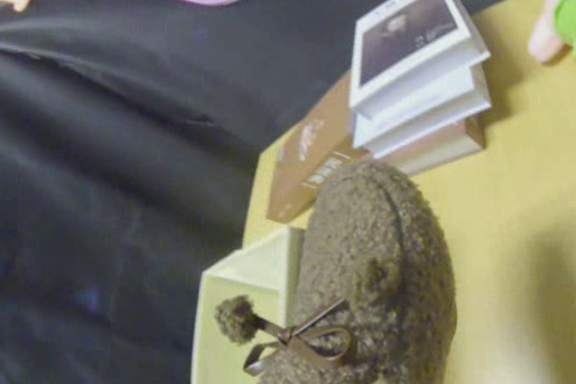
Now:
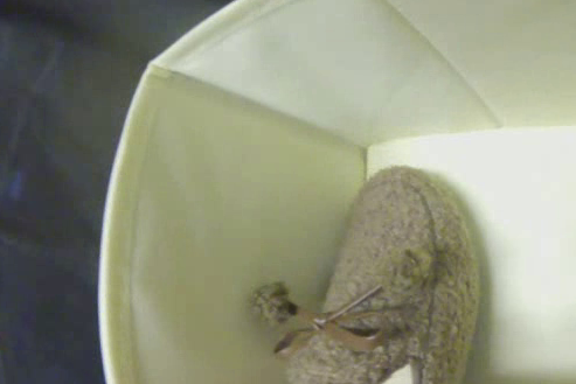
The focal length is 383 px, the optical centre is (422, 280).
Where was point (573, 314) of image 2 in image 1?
hidden
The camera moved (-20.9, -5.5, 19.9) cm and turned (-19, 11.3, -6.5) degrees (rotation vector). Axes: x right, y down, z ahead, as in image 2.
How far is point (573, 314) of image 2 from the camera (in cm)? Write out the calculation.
In image 1: hidden, so can't triangulate
Depth by eye ≈ 20.0 cm
